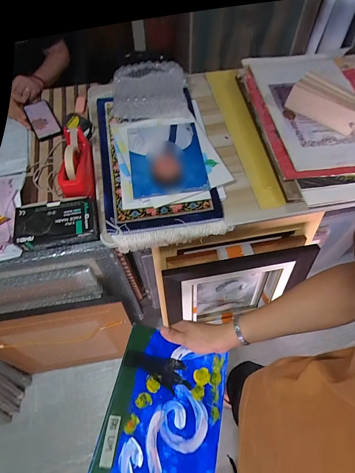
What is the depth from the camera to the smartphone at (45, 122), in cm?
87.8
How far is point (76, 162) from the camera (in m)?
0.703
